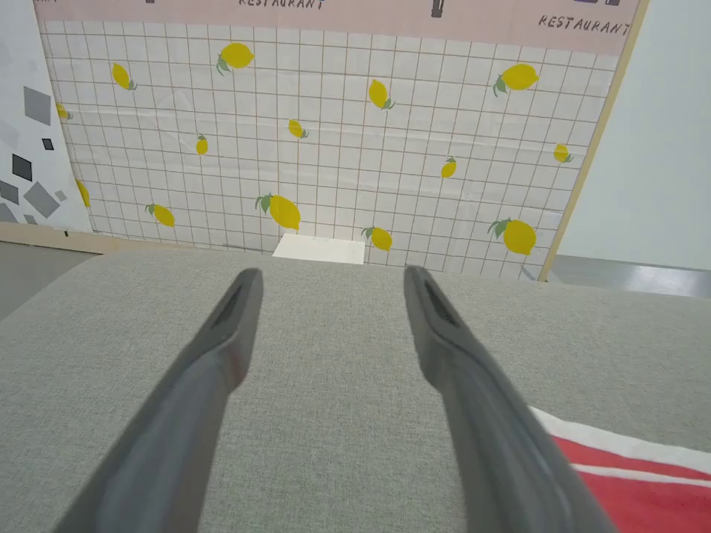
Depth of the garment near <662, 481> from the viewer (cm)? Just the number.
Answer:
22.1
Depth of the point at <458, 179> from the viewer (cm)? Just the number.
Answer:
84.4
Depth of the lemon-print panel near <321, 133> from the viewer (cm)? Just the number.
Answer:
79.9
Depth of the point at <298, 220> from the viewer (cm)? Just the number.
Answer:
91.3
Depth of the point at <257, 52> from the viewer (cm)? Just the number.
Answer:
71.6
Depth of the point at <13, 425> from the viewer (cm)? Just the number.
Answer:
20.8
